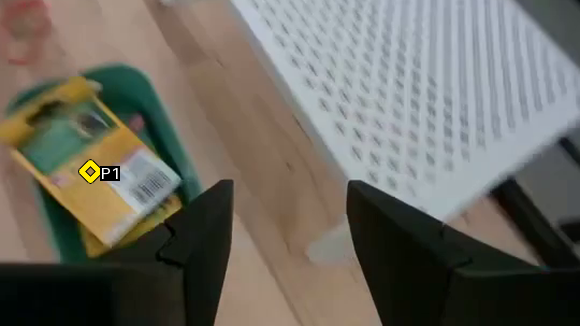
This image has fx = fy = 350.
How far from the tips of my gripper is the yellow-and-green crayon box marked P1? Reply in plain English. I'd put it at 19.4 centimeters.
